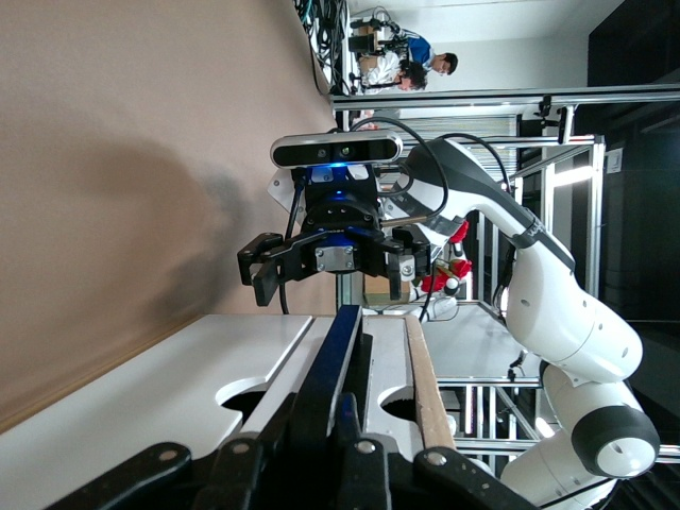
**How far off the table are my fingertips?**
Around 15.8 cm.

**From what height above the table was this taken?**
Around 18.7 cm.

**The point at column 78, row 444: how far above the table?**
Around 5.2 cm.

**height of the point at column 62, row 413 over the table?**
Around 2.3 cm.

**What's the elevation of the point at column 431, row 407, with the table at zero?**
Around 20.6 cm.

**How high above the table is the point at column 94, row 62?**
Around 0.0 cm.

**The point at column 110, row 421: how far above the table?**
Around 5.3 cm.

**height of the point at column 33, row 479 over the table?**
Around 5.1 cm.

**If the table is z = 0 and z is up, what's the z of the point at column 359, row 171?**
Around 16.1 cm.

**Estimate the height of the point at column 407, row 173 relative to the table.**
Around 20.8 cm.

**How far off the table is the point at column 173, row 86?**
Around 0.0 cm.

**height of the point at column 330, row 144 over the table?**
Around 13.9 cm.

